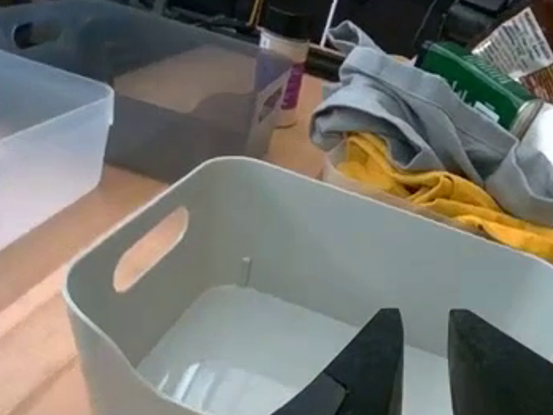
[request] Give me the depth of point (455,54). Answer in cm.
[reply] 31.7
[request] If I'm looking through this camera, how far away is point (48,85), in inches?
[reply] 14.9
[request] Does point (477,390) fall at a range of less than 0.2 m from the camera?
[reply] Yes.
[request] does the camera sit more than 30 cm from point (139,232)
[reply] No.
